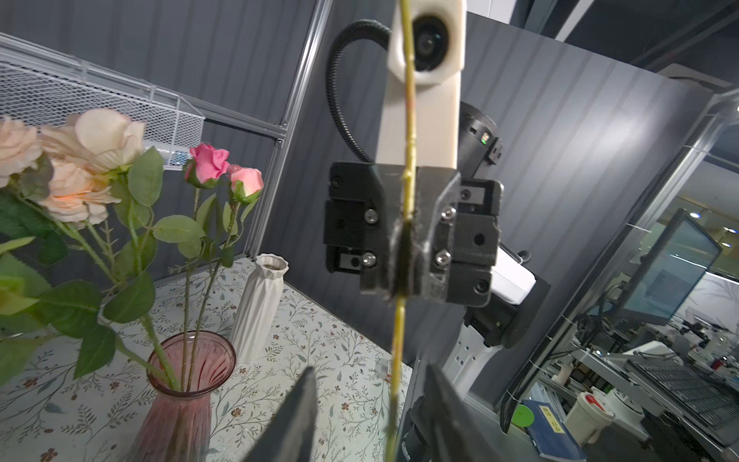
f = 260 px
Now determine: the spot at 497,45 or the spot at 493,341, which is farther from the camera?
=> spot at 497,45
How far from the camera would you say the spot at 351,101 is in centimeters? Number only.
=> 82.1
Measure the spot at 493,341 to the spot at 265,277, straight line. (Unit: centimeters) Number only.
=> 44.6
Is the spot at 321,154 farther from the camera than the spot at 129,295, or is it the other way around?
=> spot at 321,154
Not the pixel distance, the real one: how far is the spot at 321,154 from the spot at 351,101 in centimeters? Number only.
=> 18.8
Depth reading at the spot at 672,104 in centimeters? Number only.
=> 58.7
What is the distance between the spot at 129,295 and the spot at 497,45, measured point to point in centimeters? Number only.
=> 86.4
